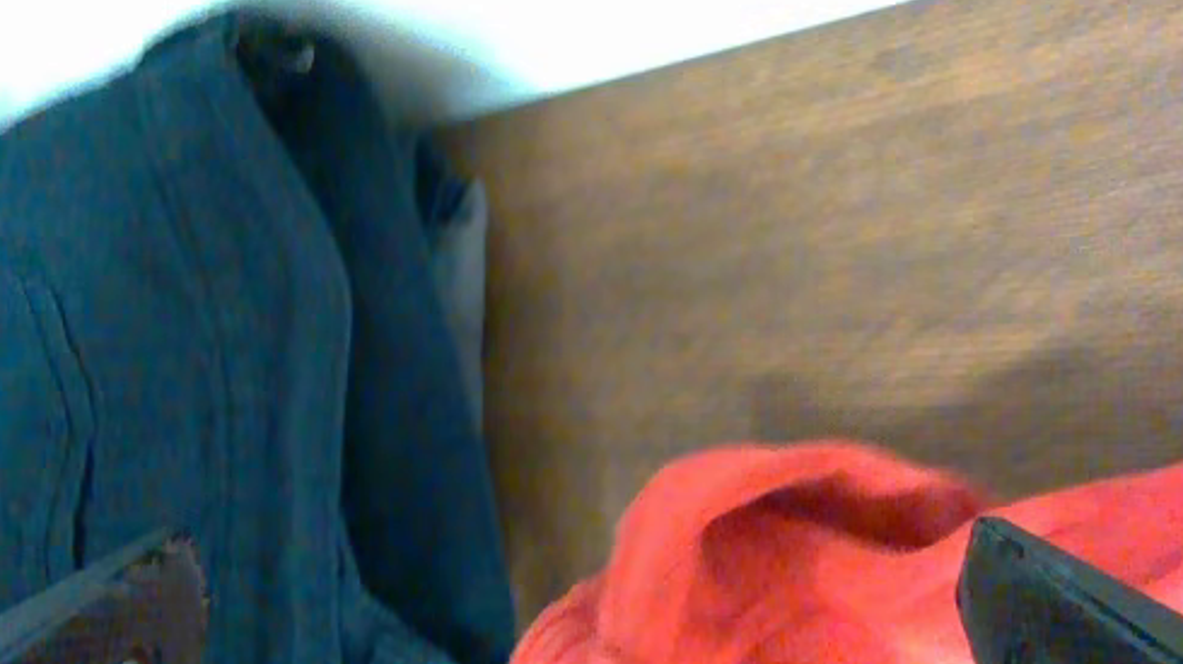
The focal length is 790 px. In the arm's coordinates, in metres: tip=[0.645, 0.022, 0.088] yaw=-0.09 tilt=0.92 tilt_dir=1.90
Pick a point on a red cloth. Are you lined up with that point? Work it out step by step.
Red cloth: pixel (766, 609)
Spot straight below the gripper: (734, 569)
Gap right in the picture ≈ 0.005 m
Gap up in the picture ≈ -0.007 m
Picture right, in the arm's axes = (cos(yaw), sin(yaw)) = (cos(-0.09), sin(-0.09)) = (0.996, -0.090)
Picture up, in the arm's axes = (-sin(yaw), cos(yaw)) = (0.090, 0.996)
Move = gap right × picture right + gap up × picture up = 0.005 × (0.996, -0.090) + (-0.007) × (0.090, 0.996) = (0.004, -0.007) m
New position = tip + move = (0.645, 0.022) + (0.004, -0.007) = (0.649, 0.015) m
Length of the move = √(0.004² + (-0.007)²) = 0.008 m
Lined up (within 0.02 m)? 0.008 < 0.02, so yes
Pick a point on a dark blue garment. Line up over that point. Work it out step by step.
Dark blue garment: pixel (133, 336)
Spot straight below the gripper: (734, 569)
Gap right in the picture ≈ -0.150 m
Gap up in the picture ≈ 0.056 m
Picture right, in the arm's axes = (cos(yaw), sin(yaw)) = (cos(-0.09), sin(-0.09)) = (0.996, -0.090)
Picture up, in the arm's axes = (-sin(yaw), cos(yaw)) = (0.090, 0.996)
Move = gap right × picture right + gap up × picture up = -0.150 × (0.996, -0.090) + 0.056 × (0.090, 0.996) = (-0.144, 0.069) m
New position = tip + move = (0.645, 0.022) + (-0.144, 0.069) = (0.501, 0.091) m
Length of the move = √((-0.144)² + 0.069²) = 0.160 m
Already lined up (within 0.02 m)? 0.160 ≥ 0.02, so no
